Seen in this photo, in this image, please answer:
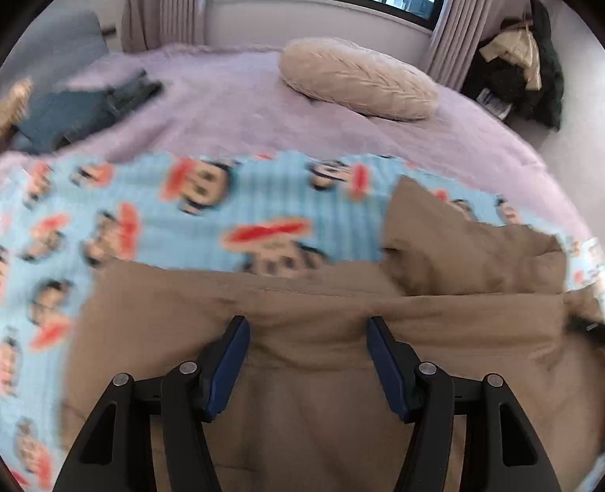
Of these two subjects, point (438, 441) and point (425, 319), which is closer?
point (438, 441)

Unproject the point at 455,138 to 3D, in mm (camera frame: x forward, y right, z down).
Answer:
(399, 321, -232)

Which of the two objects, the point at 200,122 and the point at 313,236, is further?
the point at 200,122

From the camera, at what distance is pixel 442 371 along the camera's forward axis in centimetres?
6.3

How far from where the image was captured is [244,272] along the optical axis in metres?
0.180

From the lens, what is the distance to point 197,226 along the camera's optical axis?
7.67 inches

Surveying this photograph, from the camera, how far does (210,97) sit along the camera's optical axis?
1.246 feet

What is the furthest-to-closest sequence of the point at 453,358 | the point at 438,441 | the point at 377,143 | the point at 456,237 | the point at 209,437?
the point at 377,143 → the point at 456,237 → the point at 453,358 → the point at 209,437 → the point at 438,441

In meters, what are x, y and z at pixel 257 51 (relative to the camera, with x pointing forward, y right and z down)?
(0.748, -0.186, -0.803)

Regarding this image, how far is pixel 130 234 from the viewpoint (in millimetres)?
179

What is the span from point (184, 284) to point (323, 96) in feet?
1.338

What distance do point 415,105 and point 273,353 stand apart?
46.4cm

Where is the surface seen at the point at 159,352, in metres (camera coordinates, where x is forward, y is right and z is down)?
(0.096, -0.071, 0.051)

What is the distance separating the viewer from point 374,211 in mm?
219

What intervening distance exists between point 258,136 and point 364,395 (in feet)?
1.024

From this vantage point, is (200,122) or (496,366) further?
(200,122)

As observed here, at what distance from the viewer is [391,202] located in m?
0.165

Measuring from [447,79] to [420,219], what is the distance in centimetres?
159.3

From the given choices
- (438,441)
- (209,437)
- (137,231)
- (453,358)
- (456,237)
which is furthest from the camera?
(137,231)

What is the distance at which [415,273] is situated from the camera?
138mm

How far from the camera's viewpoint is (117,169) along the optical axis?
0.688ft

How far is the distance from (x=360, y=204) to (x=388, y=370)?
170mm
